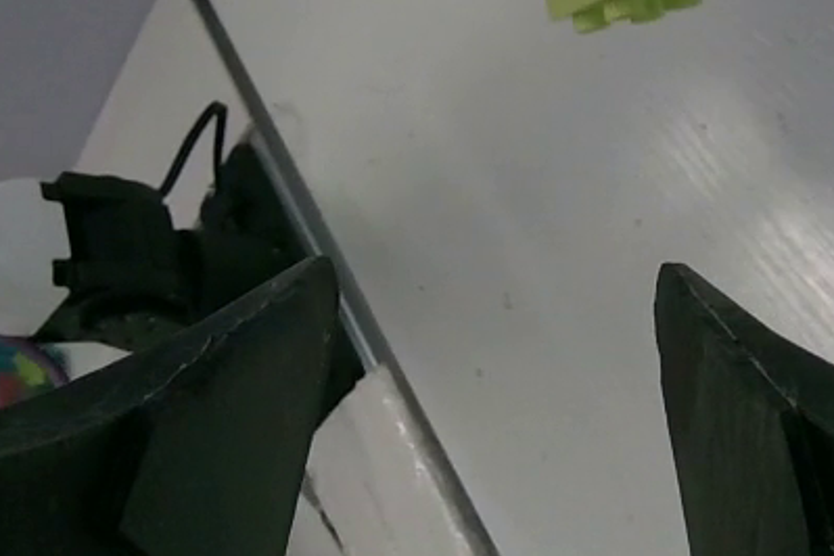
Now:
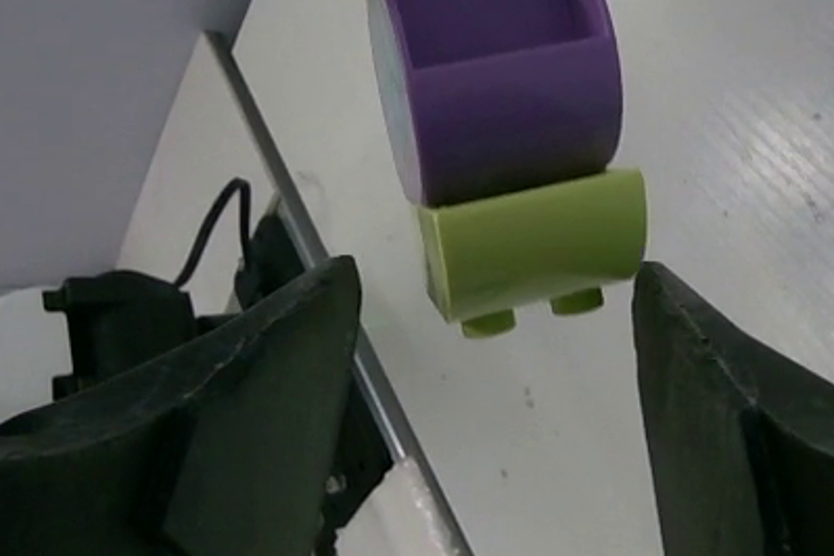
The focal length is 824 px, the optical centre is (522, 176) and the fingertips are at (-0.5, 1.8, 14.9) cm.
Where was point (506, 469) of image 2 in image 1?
[483, 368]
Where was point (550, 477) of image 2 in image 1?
[528, 373]
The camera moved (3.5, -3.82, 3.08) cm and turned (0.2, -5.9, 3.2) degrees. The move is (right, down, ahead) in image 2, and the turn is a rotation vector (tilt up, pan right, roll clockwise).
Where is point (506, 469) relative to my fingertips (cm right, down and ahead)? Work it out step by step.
In image 1: (483, 368)
Lens distortion: small
With the camera's turn undone = (483, 368) rotated by (-0.2, 5.9, -3.2) degrees = (579, 371)
Disparity in y = 371 − 469 = -98 px
Pixels from centre = 371 − 176 = 195 px
Depth = (focal length × move down − pixels from centre × move ahead) / disparity = (824 × (-3.82) − 195 × 3.08) / (-98) = (-3147.68 − 600.6) / (-98) = -3748.28 / (-98) = 38.2 cm
Right of the camera = (x − centre x) × depth / focal length = (506 − 522) × 38.2 / 824 = -0.7 cm
Down from the camera = (y − centre y) × depth / focal length = (469 − 176) × 38.2 / 824 = 13.6 cm
Offset = (right, down, depth) − fingertips = (-0.7, 13.6, 38.2) − (-0.5, 1.8, 14.9) = (-0.2, 11.8, 23.3) cm
Between the fingers? no
